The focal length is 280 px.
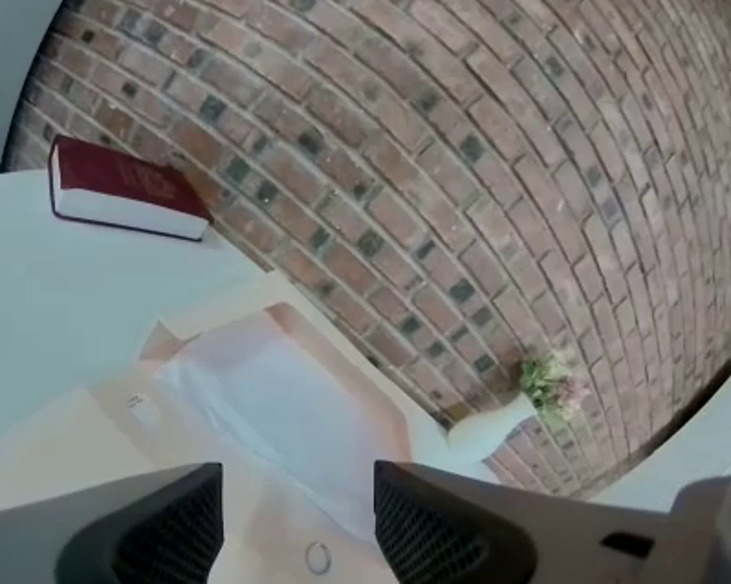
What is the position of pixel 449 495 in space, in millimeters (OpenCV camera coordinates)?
(24, 51, 61)

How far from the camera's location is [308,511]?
214 mm

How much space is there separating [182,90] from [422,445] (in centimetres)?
84.0

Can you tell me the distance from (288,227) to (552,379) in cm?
65.2

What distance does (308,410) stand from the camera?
0.32 metres

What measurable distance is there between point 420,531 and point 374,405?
34.9 cm

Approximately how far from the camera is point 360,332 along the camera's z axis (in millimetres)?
601

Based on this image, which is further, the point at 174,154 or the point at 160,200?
the point at 174,154

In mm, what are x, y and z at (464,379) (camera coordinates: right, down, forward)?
(251, 211, 670)

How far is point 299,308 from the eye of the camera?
0.38 metres

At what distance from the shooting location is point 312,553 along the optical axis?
181mm

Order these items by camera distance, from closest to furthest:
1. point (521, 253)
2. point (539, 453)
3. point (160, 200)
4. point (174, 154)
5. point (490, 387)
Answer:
point (160, 200)
point (174, 154)
point (521, 253)
point (490, 387)
point (539, 453)

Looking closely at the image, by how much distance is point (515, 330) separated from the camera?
628mm

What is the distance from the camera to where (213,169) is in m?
0.46

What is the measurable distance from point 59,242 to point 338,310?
0.48 m

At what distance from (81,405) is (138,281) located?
172 millimetres

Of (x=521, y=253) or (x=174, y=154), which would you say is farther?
(x=521, y=253)

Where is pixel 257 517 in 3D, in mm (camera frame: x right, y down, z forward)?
(-82, 187, 172)

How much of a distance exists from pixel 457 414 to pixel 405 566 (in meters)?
0.73

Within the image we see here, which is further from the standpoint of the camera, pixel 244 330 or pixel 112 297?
pixel 244 330

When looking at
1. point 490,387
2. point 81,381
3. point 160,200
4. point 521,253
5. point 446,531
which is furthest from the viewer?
point 490,387

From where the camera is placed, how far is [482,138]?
0.48 metres

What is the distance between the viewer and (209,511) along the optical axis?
0.194 feet
